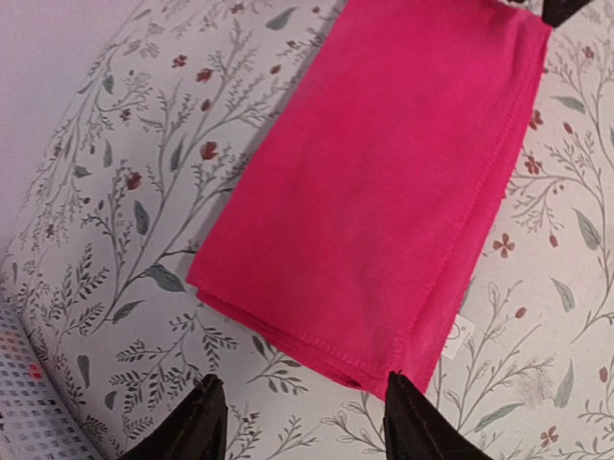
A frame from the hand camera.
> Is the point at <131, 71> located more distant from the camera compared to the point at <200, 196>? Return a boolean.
true
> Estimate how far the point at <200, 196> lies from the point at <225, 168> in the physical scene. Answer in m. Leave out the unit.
0.027
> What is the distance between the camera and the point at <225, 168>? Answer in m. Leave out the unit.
0.224
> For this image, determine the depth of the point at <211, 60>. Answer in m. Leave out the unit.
0.249
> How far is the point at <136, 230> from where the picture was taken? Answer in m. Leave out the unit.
0.234
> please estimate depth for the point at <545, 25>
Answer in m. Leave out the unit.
0.166
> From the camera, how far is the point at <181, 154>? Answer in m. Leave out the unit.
0.236
